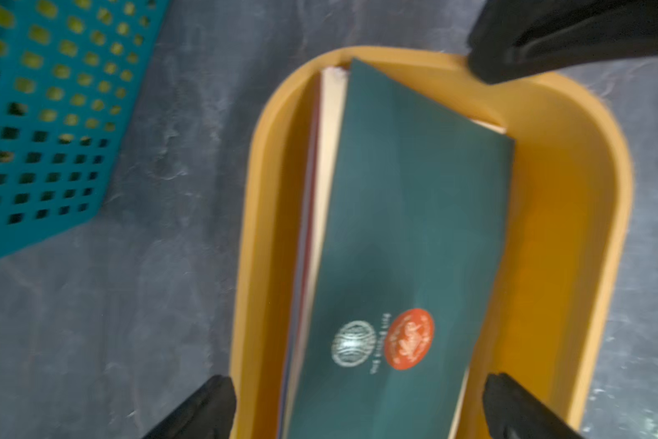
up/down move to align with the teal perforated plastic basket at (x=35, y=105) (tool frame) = 76 millimetres up
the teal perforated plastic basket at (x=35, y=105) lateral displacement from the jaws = 152 millimetres to the left
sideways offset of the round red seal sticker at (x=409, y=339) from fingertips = 25 millimetres to the right
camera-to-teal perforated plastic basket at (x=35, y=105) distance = 131 millimetres
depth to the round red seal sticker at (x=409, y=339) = 135 millimetres
